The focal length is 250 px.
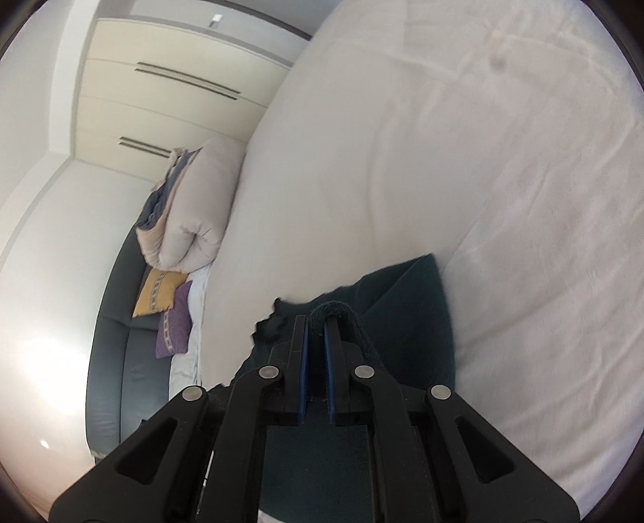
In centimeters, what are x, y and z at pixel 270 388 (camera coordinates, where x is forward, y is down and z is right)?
(7.5, 4.3, -1.6)

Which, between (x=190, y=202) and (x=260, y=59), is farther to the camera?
(x=260, y=59)

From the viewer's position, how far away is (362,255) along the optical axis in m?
0.342

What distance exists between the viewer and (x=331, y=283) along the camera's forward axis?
38.6 cm

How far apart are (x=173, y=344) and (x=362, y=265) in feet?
4.475

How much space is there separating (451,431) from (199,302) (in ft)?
4.642

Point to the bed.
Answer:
(463, 160)

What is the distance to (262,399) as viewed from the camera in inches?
2.75

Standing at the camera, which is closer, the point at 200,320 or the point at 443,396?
the point at 443,396

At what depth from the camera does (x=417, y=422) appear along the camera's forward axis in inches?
2.67

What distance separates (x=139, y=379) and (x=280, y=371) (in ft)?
6.402

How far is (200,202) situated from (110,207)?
1.883m

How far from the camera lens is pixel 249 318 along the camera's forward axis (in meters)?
0.639

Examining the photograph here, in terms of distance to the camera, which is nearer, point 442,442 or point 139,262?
point 442,442

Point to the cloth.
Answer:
(406, 318)

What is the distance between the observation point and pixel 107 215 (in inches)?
75.20

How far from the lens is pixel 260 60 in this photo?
1580 mm

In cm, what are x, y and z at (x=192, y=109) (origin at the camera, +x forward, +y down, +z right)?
(182.4, -139.9, -117.8)

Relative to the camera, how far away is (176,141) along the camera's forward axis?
2037 millimetres
